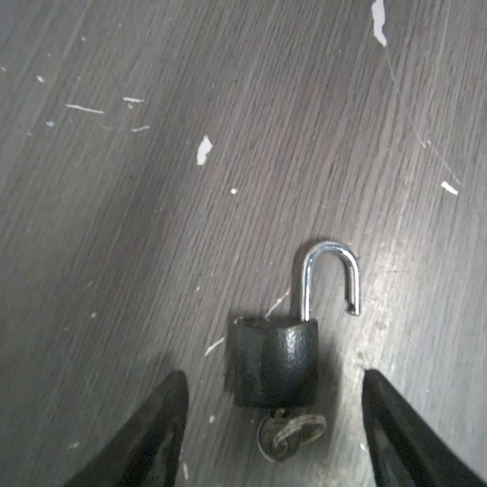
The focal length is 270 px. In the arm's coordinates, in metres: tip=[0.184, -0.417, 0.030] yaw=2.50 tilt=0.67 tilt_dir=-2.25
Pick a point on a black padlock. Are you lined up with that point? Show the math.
Black padlock: pixel (276, 343)
Going straight down, the gripper lands at: (269, 385)
Offset right in the image ≈ 0.003 m
Offset up in the image ≈ 0.013 m
Image right, in the arm's axes = (cos(yaw), sin(yaw)) = (cos(2.50), sin(2.50)) = (-0.801, 0.598)
Image up, in the arm's axes = (-sin(yaw), cos(yaw)) = (-0.598, -0.801)
Move = offset right * image right + offset up * image up = 0.003 * (-0.801, 0.598) + 0.013 * (-0.598, -0.801) = (-0.010, -0.009) m
Goal = tip + move = (0.184, -0.417) + (-0.010, -0.009) = (0.174, -0.426) m
Length of the move = sqrt((-0.010)^2 + (-0.009)^2) = 0.013 m
Lined up (within 0.02 m)? 0.013 < 0.02, so yes
